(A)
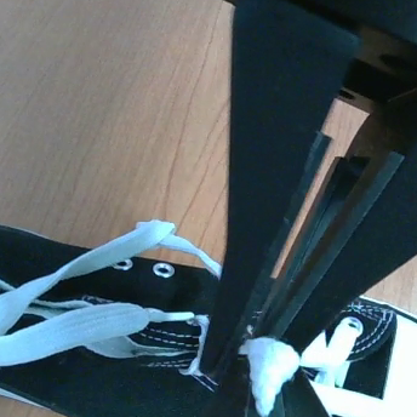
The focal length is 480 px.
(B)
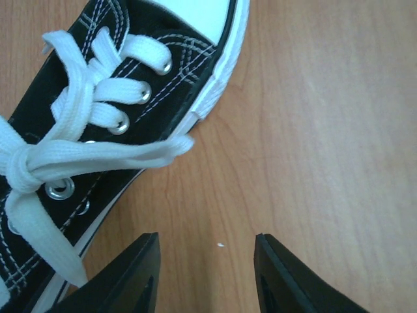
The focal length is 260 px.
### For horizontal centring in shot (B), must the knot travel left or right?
right

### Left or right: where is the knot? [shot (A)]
right

